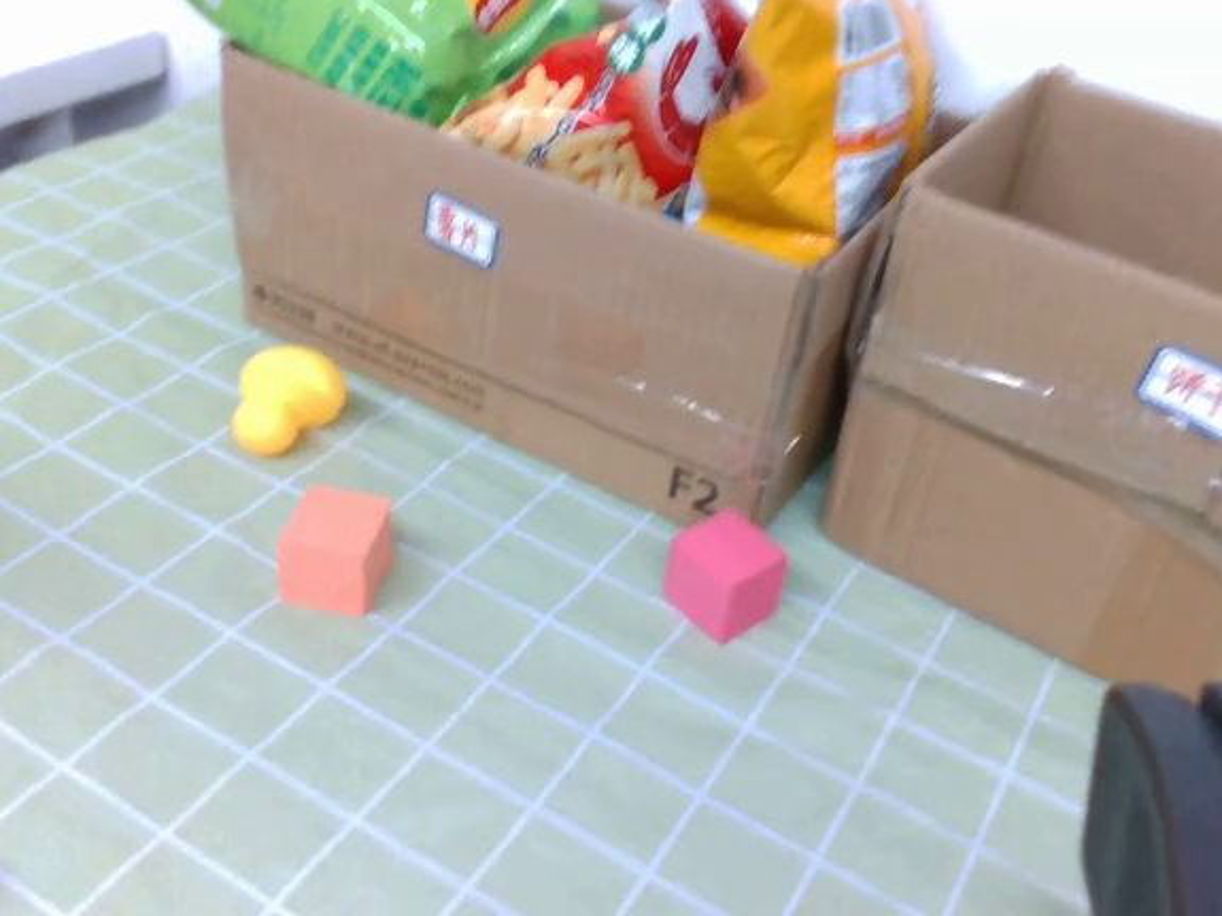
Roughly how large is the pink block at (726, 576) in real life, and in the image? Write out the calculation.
Physical size ~ 5.2 cm
Endpoints: (681, 531), (767, 617)
Apparent size = sqrt((767 - 681)**2 + (617 - 531)**2) = 122 px
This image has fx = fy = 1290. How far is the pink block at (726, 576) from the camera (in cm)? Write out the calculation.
Depth = focal length * physical size / apparent size = 1290 * 5.2 / 122 = 55.0 cm
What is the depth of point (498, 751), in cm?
47.1
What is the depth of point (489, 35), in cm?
60.7
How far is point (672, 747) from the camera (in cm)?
48.5
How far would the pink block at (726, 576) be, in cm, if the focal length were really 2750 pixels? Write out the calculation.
Depth = focal length * physical size / apparent size = 2750 * 5.2 / 122 = 117.2 cm
